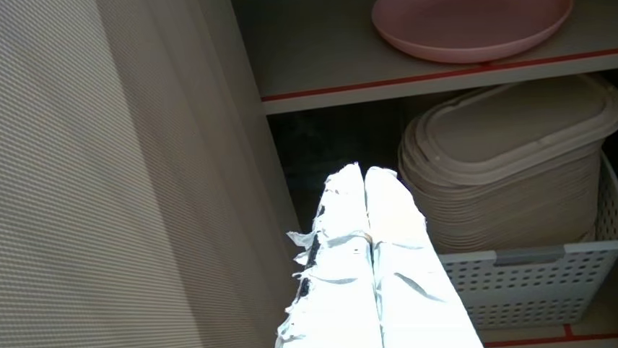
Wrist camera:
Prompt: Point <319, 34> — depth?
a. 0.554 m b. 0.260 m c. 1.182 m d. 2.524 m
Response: a

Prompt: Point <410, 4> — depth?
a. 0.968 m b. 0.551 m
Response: b

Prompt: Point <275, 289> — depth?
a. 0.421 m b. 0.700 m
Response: a

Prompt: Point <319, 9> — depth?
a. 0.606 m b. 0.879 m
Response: a

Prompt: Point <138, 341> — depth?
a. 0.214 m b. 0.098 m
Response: a

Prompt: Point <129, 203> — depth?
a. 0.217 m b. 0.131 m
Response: a

